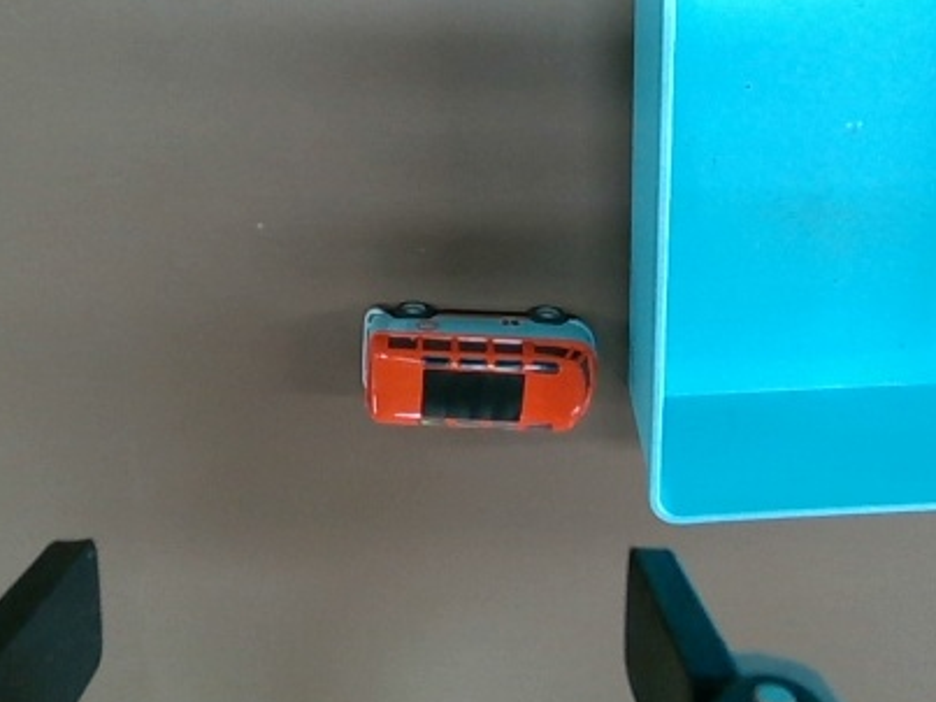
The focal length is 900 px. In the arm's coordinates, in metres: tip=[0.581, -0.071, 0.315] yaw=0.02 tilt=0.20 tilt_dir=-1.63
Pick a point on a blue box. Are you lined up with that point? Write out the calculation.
Blue box: at (902, 145)
Spot straight below the gripper: (412, 166)
Offset right in the image ≈ 0.252 m
Offset up in the image ≈ 0.009 m
Image right, in the arm's axes = (cos(yaw), sin(yaw)) = (cos(0.02), sin(0.02)) = (1.000, 0.020)
Image up, in the arm's axes = (-sin(yaw), cos(yaw)) = (-0.020, 1.000)
Move = offset right × image right + offset up × image up = 0.252 × (1.000, 0.020) + 0.009 × (-0.020, 1.000) = (0.252, 0.014) m
Goal = tip + move = (0.581, -0.071) + (0.252, 0.014) = (0.833, -0.057) m
Distance to move = √(0.252² + 0.014²) = 0.252 m
Lined up (within 0.02 m)? 0.252 ≥ 0.02, so no
